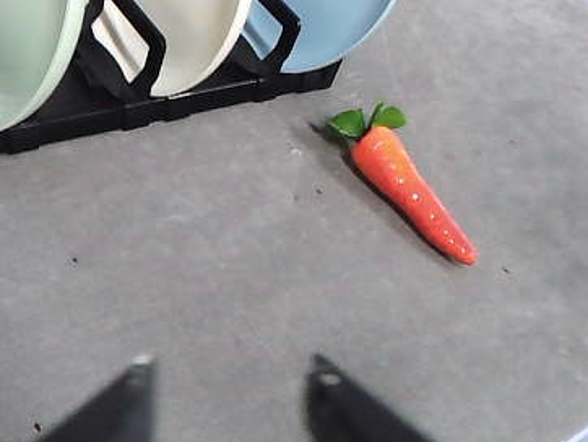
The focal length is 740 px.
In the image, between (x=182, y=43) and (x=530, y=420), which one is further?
(x=182, y=43)

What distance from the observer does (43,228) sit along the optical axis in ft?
1.593

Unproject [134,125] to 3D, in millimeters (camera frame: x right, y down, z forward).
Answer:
(-128, -76, 581)

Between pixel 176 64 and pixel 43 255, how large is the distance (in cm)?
19.2

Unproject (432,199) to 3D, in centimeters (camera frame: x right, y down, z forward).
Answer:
(11.2, -1.8, 61.0)

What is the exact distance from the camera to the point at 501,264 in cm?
62.7

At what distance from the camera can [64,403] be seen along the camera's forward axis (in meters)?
0.409

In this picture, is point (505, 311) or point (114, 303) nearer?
point (114, 303)

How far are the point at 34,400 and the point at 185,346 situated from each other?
0.323 ft

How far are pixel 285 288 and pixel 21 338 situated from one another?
0.184 m

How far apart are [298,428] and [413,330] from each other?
13.0 centimetres

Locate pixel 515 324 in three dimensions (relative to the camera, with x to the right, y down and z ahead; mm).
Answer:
(169, 79, 583)

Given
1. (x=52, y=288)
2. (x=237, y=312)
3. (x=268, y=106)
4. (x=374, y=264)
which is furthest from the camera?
(x=268, y=106)

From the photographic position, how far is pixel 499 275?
0.616 metres

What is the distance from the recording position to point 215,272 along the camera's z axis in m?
0.510

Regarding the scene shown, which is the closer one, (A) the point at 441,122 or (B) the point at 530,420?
(B) the point at 530,420

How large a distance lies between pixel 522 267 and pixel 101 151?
1.171 ft

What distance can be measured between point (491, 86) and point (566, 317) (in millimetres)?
309

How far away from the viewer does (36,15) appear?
0.489 m

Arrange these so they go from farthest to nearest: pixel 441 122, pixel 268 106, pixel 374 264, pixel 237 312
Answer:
1. pixel 441 122
2. pixel 268 106
3. pixel 374 264
4. pixel 237 312

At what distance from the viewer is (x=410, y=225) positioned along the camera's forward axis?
24.40 inches

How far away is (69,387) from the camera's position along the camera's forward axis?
416 millimetres

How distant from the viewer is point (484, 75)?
2.739ft
